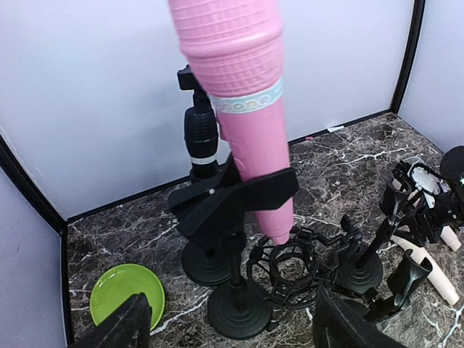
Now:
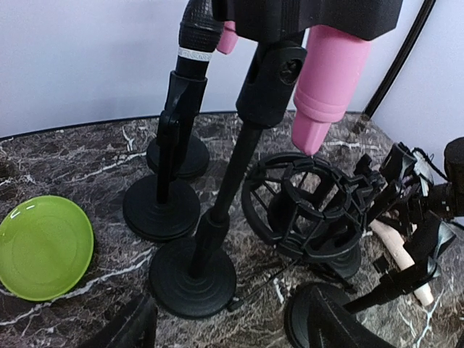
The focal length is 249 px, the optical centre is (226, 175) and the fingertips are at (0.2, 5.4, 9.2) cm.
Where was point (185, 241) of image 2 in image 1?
[228, 287]
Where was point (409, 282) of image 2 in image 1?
[384, 313]
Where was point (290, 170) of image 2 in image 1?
[275, 251]
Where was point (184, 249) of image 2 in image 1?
[228, 292]
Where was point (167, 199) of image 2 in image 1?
[213, 253]
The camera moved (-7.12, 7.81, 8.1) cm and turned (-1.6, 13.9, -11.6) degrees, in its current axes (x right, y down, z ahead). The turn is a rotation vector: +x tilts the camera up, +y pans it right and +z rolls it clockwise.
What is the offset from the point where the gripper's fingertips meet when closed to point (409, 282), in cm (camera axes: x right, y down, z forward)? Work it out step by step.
In image 1: (384, 313)
Lens distortion: too large to triangulate
Depth ≈ 16.1 cm
Right of the camera ≈ 15.9 cm
Down from the camera ≈ 9.3 cm
From the fingertips = (right, down, depth) − fingertips = (15.9, 9.3, 16.1) − (0.2, 5.4, 9.2) = (15.7, 3.9, 6.9) cm
Between the fingers? no
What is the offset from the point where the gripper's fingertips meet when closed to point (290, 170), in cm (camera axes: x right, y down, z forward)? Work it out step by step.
In image 1: (275, 251)
Lens distortion: small
Corrected for the turn = (275, 251) rotated by (1.6, -13.9, 11.6) degrees = (199, 245)
Shift in x = 199 − 290 = -91 px
Pixels from centre = 199 − 226 = -27 px
Depth = (focal length × move right − pixels from centre × move ahead) / shift = (249 × (-7.12) − (-27) × 8.1) / (-91) = (-1772.88 − (-218.7)) / (-91) = -1554.18 / (-91) = 17.1 cm
Right of the camera = (x − centre x) × depth / focal length = (290 − 226) × 17.1 / 249 = 4.4 cm
Down from the camera = (y − centre y) × depth / focal length = (170 − 175) × 17.1 / 249 = -0.3 cm
From the fingertips = (right, down, depth) − fingertips = (4.4, -0.3, 17.1) − (0.2, 5.4, 9.2) = (4.2, -5.7, 7.9) cm
Between the fingers? no
